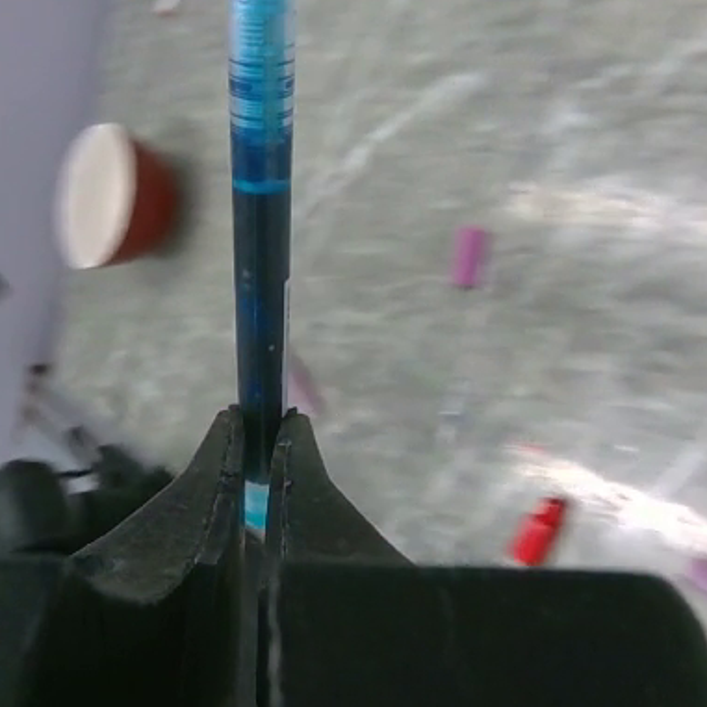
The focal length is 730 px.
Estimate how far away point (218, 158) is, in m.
0.57
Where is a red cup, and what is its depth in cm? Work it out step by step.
Location: (141, 193)
Opposite edges: (116, 125), (116, 262)
Apparent size = 262 - 125 = 137 px
True size: about 11.0 cm
Depth = focal length * true size / apparent size = 730 * 11.0 / 137 = 58.6 cm
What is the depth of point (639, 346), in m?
0.32
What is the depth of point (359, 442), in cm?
44.1
